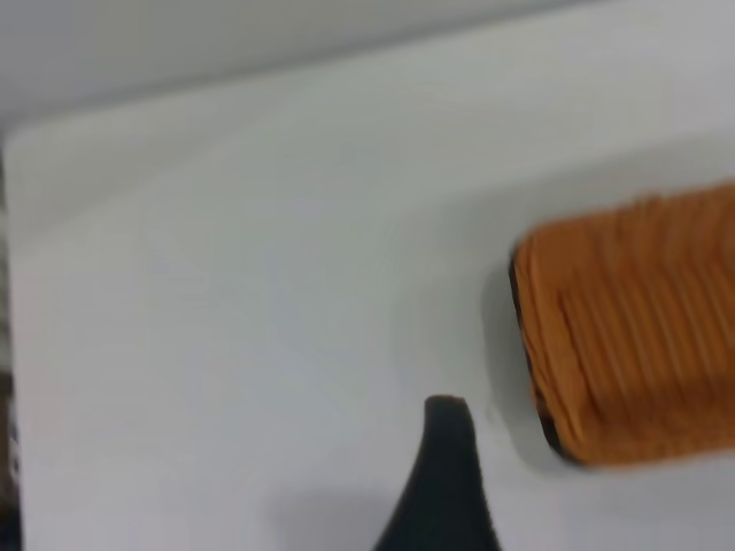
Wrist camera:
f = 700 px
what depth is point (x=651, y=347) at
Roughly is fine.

About 23in

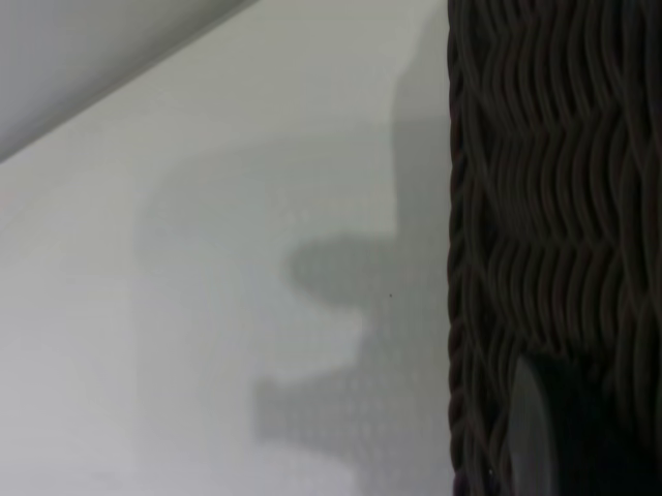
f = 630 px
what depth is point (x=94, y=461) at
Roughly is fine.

About 12in

